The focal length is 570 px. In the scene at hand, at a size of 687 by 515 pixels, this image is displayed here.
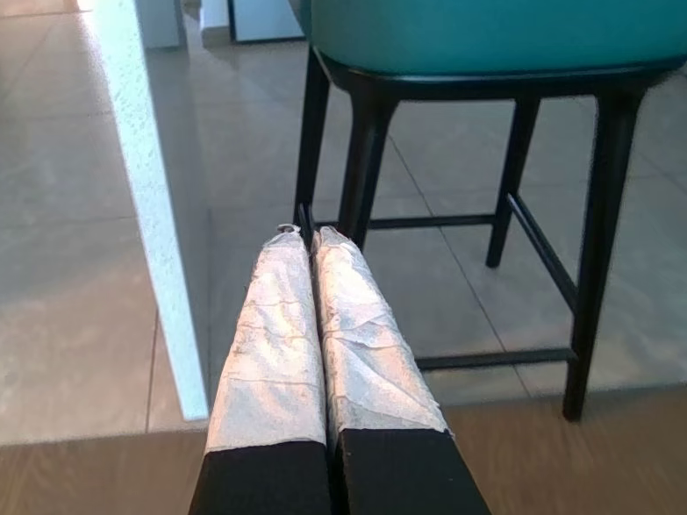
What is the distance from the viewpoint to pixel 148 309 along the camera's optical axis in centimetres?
107.0

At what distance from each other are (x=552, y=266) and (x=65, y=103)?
5.331 ft

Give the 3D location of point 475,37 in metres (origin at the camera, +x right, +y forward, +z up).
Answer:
(0.111, 0.511, 0.187)

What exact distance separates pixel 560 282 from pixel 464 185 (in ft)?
1.975

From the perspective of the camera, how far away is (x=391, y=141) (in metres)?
1.632

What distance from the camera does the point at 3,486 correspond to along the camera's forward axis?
0.761 metres

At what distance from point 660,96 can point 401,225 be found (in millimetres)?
1228

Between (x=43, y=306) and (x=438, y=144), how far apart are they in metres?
1.103

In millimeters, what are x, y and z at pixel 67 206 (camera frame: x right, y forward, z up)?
(-682, 1339, 129)

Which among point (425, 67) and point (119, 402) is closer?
point (425, 67)

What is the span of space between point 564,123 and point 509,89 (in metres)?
1.290

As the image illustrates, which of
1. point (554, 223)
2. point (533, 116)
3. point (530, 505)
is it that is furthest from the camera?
point (554, 223)

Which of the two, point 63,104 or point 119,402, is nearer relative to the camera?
point 119,402

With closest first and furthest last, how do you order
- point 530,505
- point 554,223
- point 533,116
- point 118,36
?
point 118,36 < point 530,505 < point 533,116 < point 554,223

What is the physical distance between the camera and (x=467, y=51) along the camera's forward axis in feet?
1.707

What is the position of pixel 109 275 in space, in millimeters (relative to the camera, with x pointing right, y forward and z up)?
(-490, 1142, -36)

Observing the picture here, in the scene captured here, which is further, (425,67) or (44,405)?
(44,405)

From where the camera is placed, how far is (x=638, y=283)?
3.934 feet

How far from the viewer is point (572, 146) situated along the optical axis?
1634 millimetres

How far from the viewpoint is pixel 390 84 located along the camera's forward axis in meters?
0.552

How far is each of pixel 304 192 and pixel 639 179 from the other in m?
0.931

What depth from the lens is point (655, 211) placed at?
1400 mm

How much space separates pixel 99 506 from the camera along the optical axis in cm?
75.2
